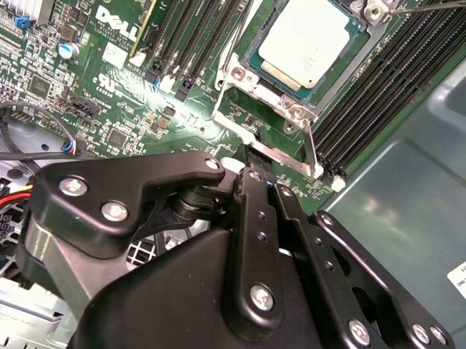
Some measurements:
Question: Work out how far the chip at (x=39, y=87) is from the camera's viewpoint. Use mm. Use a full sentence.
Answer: The distance from the camera to the chip at (x=39, y=87) is 190 millimetres.

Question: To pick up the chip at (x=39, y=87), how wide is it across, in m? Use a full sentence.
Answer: To fit around the chip at (x=39, y=87), the fingers should spread 0.012 metres.

